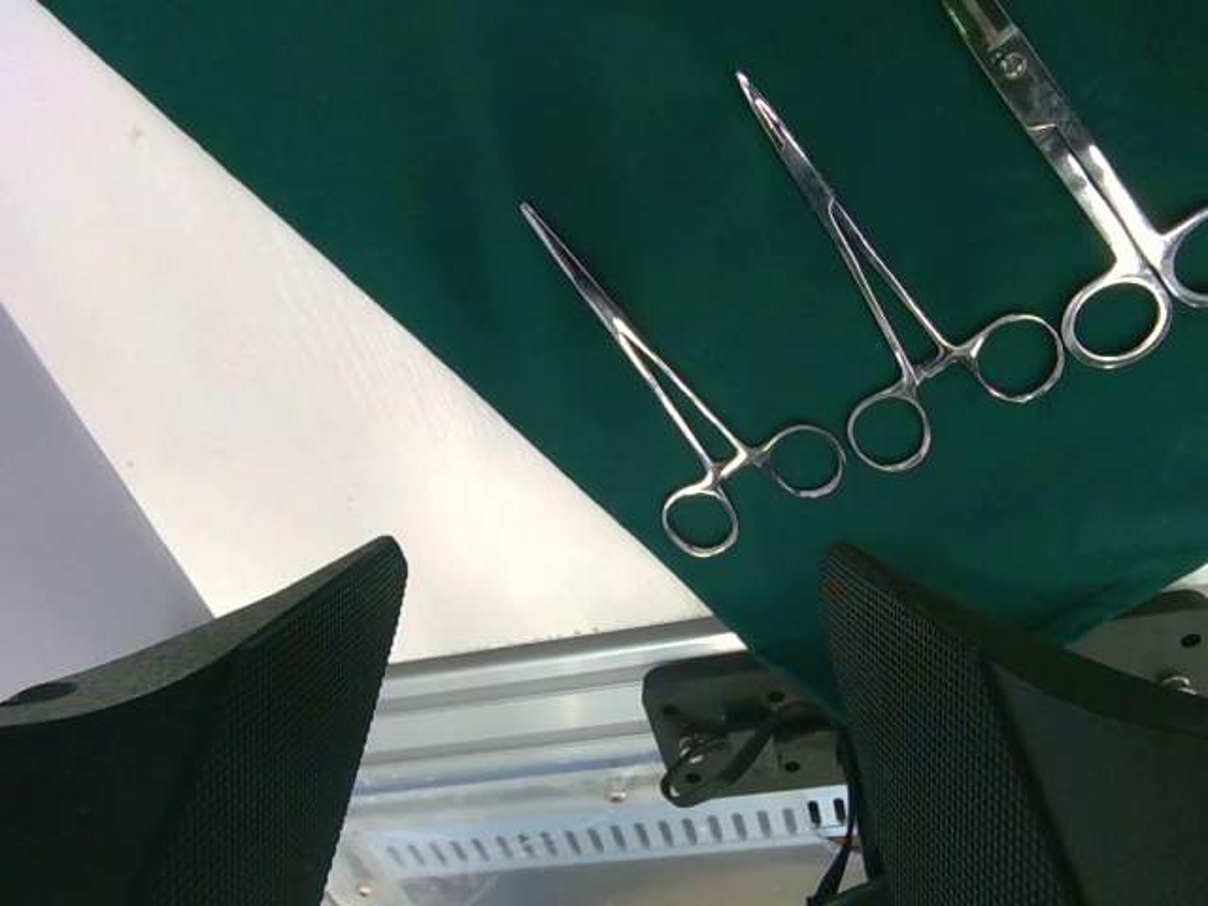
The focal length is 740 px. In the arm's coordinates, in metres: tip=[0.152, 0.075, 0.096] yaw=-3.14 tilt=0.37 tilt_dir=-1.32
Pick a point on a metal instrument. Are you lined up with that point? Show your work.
Metal instrument: pixel (635, 348)
Where the gripper would land: (641, 387)
Error right in the picture ≈ -0.002 m
Error up in the picture ≈ 0.013 m
Picture right, in the arm's axes = (cos(yaw), sin(yaw)) = (cos(-3.14), sin(-3.14)) = (-1.000, -0.002)
Picture up, in the arm's axes = (-sin(yaw), cos(yaw)) = (0.002, -1.000)
Move = error right × picture right + error up × picture up = -0.002 × (-1.000, -0.002) + 0.013 × (0.002, -1.000) = (0.002, -0.013) m
Goal = tip + move = (0.152, 0.075) + (0.002, -0.013) = (0.154, 0.062) m
Distance to move = √(0.002² + (-0.013)²) = 0.013 m
Lined up (within 0.02 m)? 0.013 < 0.02, so yes
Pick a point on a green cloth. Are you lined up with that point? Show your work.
Green cloth: pixel (391, 123)
Where the gripper would land: (641, 387)
Error right in the picture ≈ -0.068 m
Error up in the picture ≈ 0.073 m
Picture right, in the arm's axes = (cos(yaw), sin(yaw)) = (cos(-3.14), sin(-3.14)) = (-1.000, -0.002)
Picture up, in the arm's axes = (-sin(yaw), cos(yaw)) = (0.002, -1.000)
Move = error right × picture right + error up × picture up = -0.068 × (-1.000, -0.002) + 0.073 × (0.002, -1.000) = (0.068, -0.073) m
Goal = tip + move = (0.152, 0.075) + (0.068, -0.073) = (0.220, 0.002) m
Distance to move = √(0.068² + (-0.073)²) = 0.100 m
Lined up (within 0.02 m)? 0.100 ≥ 0.02, so no
